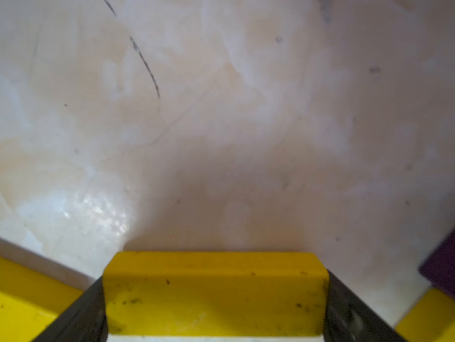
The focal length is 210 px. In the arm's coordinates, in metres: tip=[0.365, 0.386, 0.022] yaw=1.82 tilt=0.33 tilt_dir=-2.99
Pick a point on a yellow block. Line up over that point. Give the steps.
Yellow block: at (173, 294)
Where the gripper would land: (208, 289)
Gap right in the image: about -0.014 m
Gap up in the image: about 0.007 m (measured in the arm's xy plane; from this camera angle, the point appears below the landing spot)
Image right, in the arm's axes = (cos(yaw), sin(yaw)) = (cos(1.82), sin(1.82)) = (-0.247, 0.969)
Image up, in the arm's axes = (-sin(yaw), cos(yaw)) = (-0.969, -0.247)
Move = gap right * image right + gap up * image up = -0.014 * (-0.247, 0.969) + 0.007 * (-0.969, -0.247) = (-0.003, -0.015) m
Target = tip + move = (0.365, 0.386) + (-0.003, -0.015) = (0.362, 0.371) m
Distance to move = sqrt((-0.003)^2 + (-0.015)^2) = 0.015 m
Already lined up (within 0.02 m)? 0.015 < 0.02, so yes
